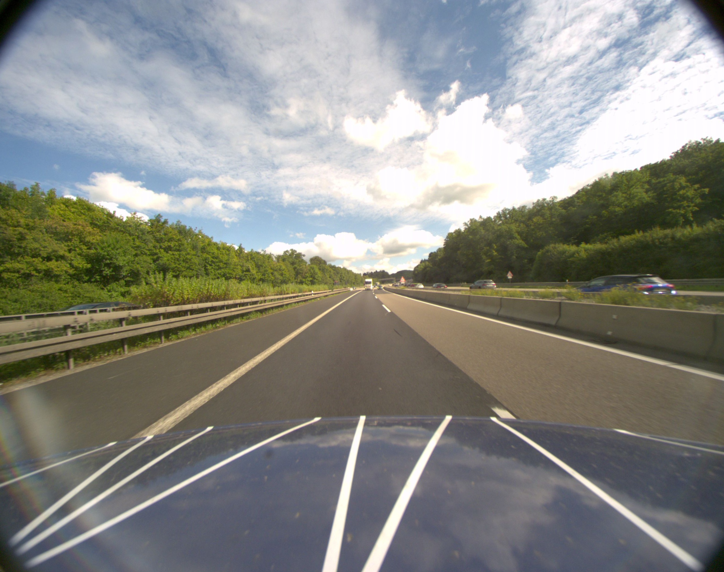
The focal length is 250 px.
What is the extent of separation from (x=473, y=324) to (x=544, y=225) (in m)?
85.1

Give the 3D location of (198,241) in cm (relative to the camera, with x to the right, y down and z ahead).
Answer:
(-2825, -815, 4343)

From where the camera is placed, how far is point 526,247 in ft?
261

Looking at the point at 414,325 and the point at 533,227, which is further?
the point at 533,227

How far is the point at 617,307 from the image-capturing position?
7364mm

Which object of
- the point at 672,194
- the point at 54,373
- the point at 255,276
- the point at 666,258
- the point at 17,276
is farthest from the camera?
the point at 672,194

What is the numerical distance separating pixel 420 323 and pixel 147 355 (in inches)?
368

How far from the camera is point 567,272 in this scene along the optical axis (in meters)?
45.6

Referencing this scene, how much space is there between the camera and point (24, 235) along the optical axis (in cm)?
1839

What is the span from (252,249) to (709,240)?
7462 cm

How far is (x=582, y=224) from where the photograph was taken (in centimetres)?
7961

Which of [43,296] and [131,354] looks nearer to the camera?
[131,354]

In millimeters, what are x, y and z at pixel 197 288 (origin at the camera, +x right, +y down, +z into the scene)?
(-6915, -10, 10577)

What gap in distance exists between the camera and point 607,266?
37898 mm

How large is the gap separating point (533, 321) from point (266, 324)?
11.3 meters

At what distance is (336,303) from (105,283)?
23.3 meters

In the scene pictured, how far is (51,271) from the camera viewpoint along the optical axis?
20.8m

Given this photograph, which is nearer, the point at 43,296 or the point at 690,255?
the point at 43,296

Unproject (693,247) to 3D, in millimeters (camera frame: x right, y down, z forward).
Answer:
(36299, -4579, 27981)

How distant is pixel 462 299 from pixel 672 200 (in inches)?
3449

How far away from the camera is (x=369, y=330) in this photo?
950 centimetres

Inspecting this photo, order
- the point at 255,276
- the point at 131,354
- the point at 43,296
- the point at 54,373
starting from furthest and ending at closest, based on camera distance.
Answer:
the point at 255,276
the point at 43,296
the point at 131,354
the point at 54,373

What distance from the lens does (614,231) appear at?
6917cm
